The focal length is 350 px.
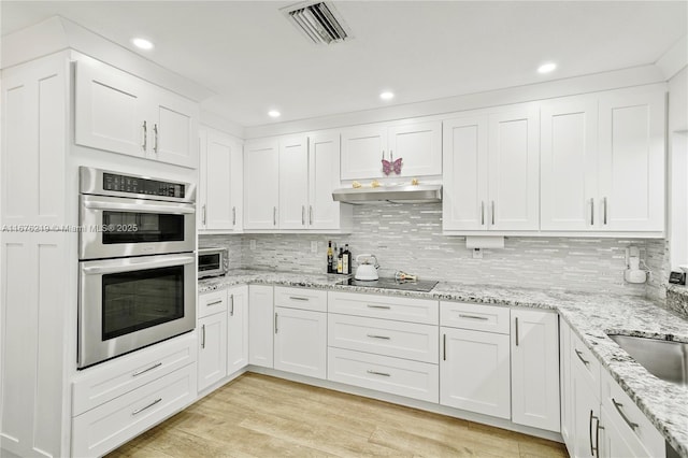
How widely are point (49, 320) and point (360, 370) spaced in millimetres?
2102

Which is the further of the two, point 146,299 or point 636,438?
point 146,299

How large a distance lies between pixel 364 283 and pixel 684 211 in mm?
2237

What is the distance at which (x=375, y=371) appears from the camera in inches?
110

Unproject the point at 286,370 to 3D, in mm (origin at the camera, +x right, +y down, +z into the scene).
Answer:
(-524, 1287, 3146)

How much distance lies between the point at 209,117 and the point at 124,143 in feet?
4.11

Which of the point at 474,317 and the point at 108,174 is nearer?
the point at 108,174

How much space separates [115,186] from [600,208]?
316cm

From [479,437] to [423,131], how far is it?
233cm

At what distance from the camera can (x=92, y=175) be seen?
75.5 inches

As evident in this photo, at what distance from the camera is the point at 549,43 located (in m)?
2.00

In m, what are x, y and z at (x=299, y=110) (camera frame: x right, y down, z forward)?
(-0.41, -1.09, 3.16)

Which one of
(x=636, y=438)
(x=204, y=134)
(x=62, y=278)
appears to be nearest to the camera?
(x=636, y=438)

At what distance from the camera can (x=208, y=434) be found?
2367 mm

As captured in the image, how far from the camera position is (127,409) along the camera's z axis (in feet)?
6.90

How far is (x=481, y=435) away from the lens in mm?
2363

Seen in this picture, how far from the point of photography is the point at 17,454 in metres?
1.98

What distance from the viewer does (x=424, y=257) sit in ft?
10.6

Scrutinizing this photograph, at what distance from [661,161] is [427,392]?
2249 mm

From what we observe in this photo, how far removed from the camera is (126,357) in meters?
2.11

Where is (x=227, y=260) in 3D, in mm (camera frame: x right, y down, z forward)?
(-1142, 311, 3383)

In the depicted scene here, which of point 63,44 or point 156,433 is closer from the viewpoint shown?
point 63,44

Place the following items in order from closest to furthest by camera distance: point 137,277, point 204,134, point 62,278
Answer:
point 62,278, point 137,277, point 204,134
